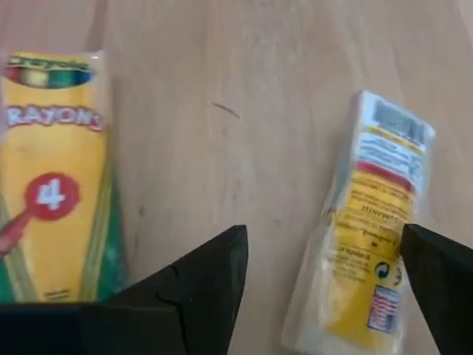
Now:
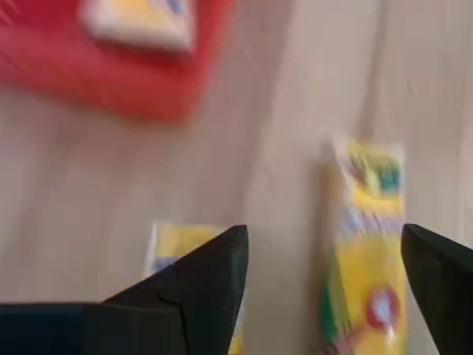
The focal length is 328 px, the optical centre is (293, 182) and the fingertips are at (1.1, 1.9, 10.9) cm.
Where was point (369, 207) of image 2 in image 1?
[31, 103]
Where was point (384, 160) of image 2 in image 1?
[65, 62]
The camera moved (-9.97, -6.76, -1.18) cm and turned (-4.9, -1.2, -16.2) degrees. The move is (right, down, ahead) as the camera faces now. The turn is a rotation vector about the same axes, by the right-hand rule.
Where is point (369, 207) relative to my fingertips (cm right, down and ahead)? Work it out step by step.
In image 1: (31, 103)
Lens distortion: small
Without the rotation = (31, 103) rotated by (4.9, 1.2, 16.2) degrees = (70, 3)
Parallax in x = 70 - 369 = -299 px
Pixels from centre = 70 - 293 = -223 px
Depth = (focal length · move right - pixels from centre · move ahead) / parallax = (328 · (-9.97) - (-223) · (-1.18)) / (-299) = (-3270.16 - 263.14) / (-299) = -3533.3 / (-299) = 11.8 cm
Right of the camera = (x - centre x) · depth / focal length = (369 - 293) · 11.8 / 328 = 2.7 cm
Down from the camera = (y - centre y) · depth / focal length = (207 - 182) · 11.8 / 328 = 0.9 cm
From the fingertips = (right, down, depth) - fingertips = (2.7, 0.9, 11.8) - (1.1, 1.9, 10.9) = (1.6, -1.0, 0.9) cm
Between the fingers? maybe
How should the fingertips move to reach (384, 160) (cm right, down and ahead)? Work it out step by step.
In image 1: (65, 62)
Lens distortion: small
Without the rotation = (65, 62) rotated by (4.9, 1.2, 16.2) degrees = (113, -30)
Parallax in x = 113 - 384 = -271 px
Pixels from centre = 113 - 293 = -180 px
Depth = (focal length · move right - pixels from centre · move ahead) / parallax = (328 · (-9.97) - (-180) · (-1.18)) / (-271) = (-3270.16 - 212.4) / (-271) = -3482.56 / (-271) = 12.9 cm
Right of the camera = (x - centre x) · depth / focal length = (384 - 293) · 12.9 / 328 = 3.6 cm
Down from the camera = (y - centre y) · depth / focal length = (160 - 182) · 12.9 / 328 = -0.9 cm
From the fingertips = (right, down, depth) - fingertips = (3.6, -0.9, 12.9) - (1.1, 1.9, 10.9) = (2.5, -2.8, 2.0) cm
Between the fingers? no
